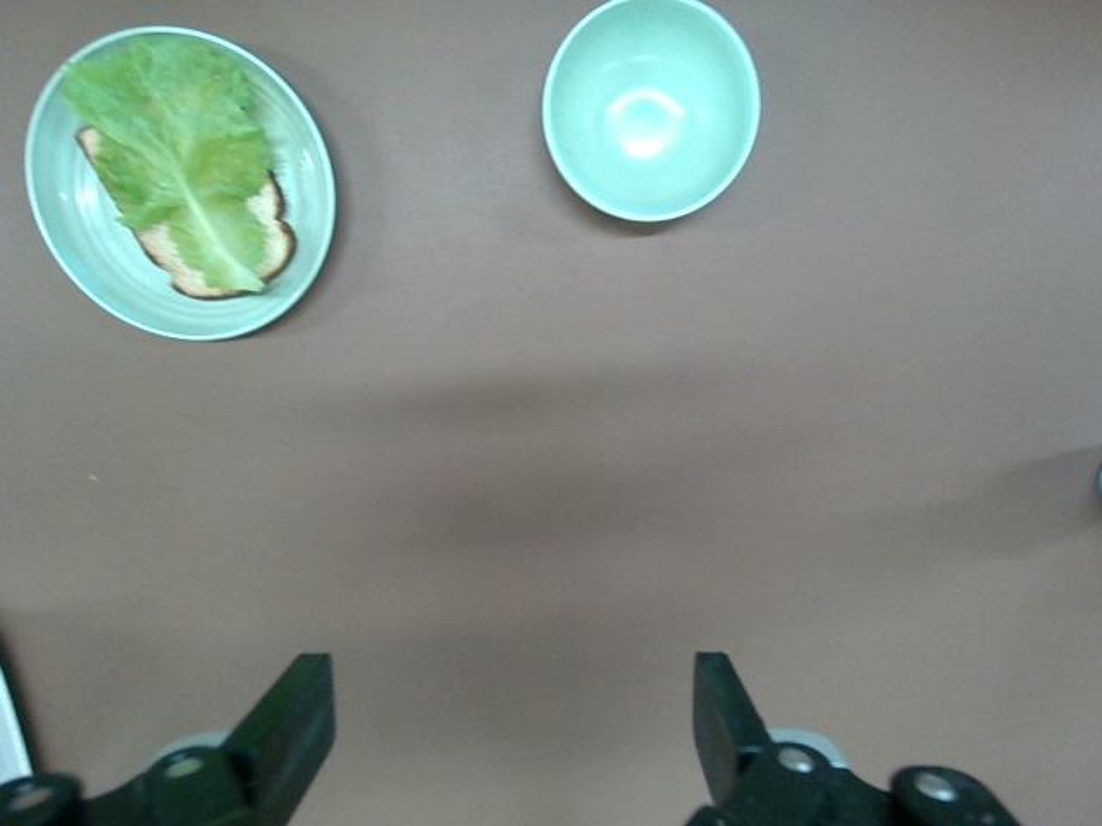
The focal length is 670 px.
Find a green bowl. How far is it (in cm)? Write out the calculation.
Pixel: (651, 95)
Edge pixels: (543, 110), (760, 110)
Apparent size = 760 - 543 = 217 px
Actual size ~ 13.5 cm
Depth = focal length * actual size / apparent size = 670 * 13.5 / 217 = 41.7 cm
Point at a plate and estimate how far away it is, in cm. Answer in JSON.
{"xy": [93, 248], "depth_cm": 45.6}
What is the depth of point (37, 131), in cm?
43.0
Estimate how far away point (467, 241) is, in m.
0.479
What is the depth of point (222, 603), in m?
0.533
